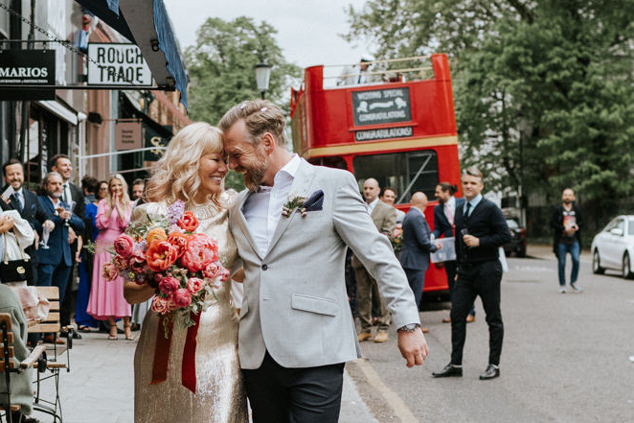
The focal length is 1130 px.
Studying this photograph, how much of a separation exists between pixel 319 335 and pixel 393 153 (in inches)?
598

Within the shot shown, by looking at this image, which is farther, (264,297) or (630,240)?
(630,240)

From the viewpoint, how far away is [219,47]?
71.1 m

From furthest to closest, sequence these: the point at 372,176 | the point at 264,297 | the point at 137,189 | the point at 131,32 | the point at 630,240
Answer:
the point at 630,240 → the point at 372,176 → the point at 137,189 → the point at 131,32 → the point at 264,297

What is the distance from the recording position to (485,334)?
50.3 feet

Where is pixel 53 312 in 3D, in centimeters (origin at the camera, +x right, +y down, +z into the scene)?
(-234, 89, 989)

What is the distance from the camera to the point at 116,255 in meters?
4.32

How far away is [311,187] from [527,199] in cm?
4879

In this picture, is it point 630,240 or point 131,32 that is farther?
point 630,240

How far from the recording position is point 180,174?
4429mm

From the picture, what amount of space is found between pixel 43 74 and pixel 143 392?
8.89 m

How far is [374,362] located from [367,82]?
24.9ft

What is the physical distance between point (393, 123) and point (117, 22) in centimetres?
1137

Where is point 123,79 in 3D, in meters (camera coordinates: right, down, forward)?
(-2.47, -1.68, 14.40)

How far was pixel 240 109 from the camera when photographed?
4361 millimetres

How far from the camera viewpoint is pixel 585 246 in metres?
47.6

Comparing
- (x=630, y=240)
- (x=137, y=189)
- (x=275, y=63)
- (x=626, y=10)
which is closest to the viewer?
(x=137, y=189)

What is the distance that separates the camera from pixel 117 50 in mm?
14442

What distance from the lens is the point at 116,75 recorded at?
1406 centimetres

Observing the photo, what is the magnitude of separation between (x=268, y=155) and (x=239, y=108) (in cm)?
21

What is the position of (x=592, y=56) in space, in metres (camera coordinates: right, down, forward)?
(9.94, -5.59, 42.52)

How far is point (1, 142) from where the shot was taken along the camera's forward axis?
640 inches

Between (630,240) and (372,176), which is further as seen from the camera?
(630,240)
